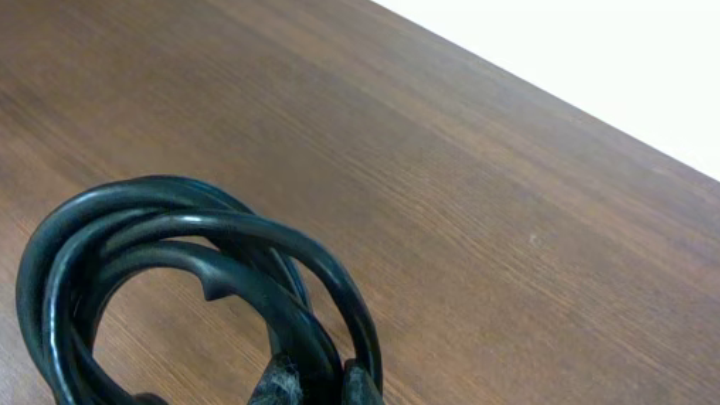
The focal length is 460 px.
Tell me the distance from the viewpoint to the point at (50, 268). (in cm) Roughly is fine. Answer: I'd estimate 10 cm.
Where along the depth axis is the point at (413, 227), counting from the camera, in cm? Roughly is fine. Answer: Approximately 43 cm.
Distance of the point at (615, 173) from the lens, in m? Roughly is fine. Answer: The depth is 0.50 m.
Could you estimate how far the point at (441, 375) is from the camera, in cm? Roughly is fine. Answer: I'd say 36 cm.
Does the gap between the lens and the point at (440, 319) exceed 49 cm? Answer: No.
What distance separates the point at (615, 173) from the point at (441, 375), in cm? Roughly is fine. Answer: Straight line: 30 cm.
